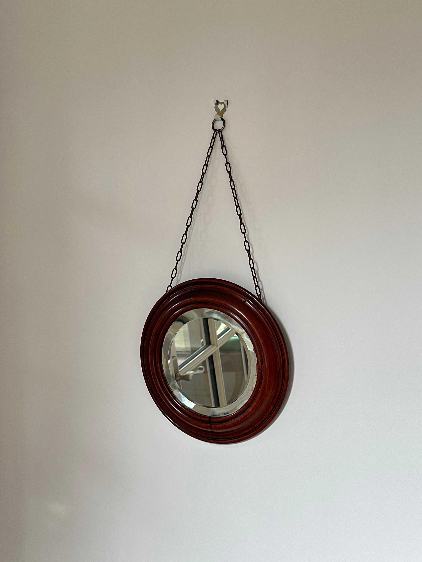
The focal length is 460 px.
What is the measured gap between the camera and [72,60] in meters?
1.26

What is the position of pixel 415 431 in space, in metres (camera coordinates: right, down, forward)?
(0.42, 0.31, 0.97)

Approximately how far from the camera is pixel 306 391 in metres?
1.04

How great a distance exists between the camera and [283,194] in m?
1.05

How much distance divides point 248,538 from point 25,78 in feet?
4.42

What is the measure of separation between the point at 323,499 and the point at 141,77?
3.61ft

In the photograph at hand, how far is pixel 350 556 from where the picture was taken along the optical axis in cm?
102

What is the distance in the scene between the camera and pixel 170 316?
3.71 ft

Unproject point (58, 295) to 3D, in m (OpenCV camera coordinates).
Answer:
(-0.43, 0.04, 1.30)

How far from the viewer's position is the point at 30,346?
4.39 feet

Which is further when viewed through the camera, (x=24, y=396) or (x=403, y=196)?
(x=24, y=396)

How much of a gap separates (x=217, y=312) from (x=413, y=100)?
62 cm

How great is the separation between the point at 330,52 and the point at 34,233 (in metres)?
0.90

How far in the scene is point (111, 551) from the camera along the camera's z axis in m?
1.25

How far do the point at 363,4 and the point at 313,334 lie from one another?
2.33ft

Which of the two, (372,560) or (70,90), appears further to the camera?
(70,90)

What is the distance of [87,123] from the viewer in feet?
4.09

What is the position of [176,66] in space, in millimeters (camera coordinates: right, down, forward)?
(-85, -533, 1144)

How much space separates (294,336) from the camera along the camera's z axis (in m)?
1.05

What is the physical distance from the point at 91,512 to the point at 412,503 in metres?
0.82
